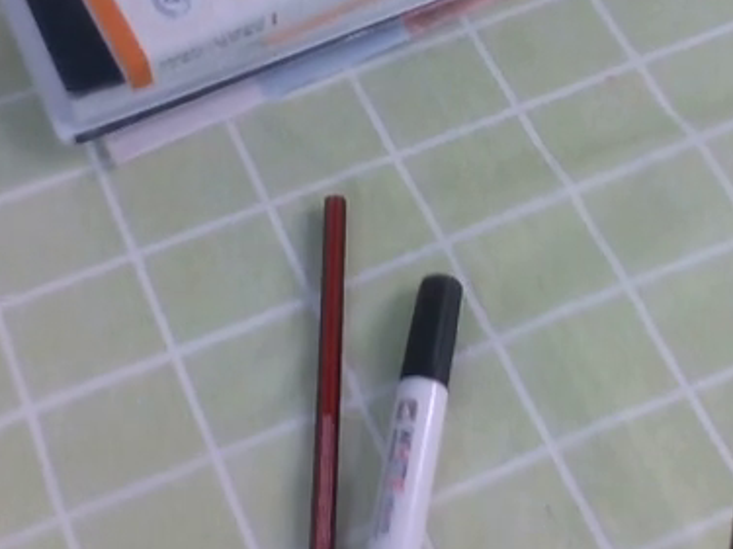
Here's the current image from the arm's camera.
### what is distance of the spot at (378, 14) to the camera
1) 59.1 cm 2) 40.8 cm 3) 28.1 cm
2) 40.8 cm

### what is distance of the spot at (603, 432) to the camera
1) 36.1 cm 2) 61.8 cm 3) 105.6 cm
1) 36.1 cm

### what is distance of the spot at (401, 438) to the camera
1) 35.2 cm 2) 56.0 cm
1) 35.2 cm

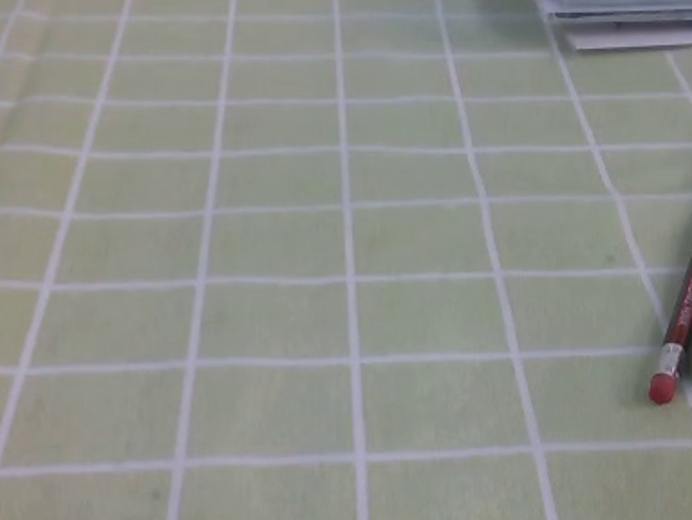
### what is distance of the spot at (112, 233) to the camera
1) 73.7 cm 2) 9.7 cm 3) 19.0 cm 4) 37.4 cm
4) 37.4 cm

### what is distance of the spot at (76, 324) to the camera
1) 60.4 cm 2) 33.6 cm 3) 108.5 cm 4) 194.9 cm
2) 33.6 cm

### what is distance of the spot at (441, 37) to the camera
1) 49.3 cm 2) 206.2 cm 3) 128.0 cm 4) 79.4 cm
1) 49.3 cm

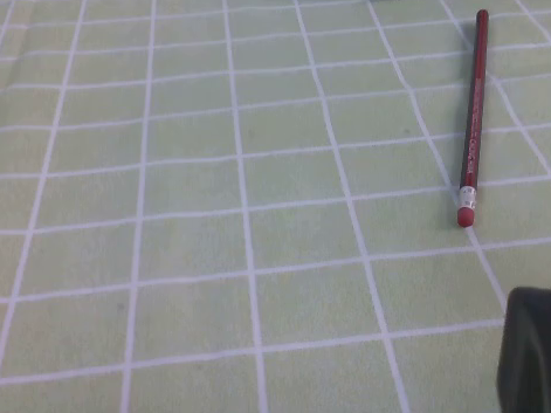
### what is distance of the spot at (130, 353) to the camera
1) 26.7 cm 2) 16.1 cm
1) 26.7 cm

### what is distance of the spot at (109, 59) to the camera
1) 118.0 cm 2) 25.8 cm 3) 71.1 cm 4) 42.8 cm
4) 42.8 cm

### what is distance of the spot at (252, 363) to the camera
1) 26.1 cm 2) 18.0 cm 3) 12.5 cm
1) 26.1 cm

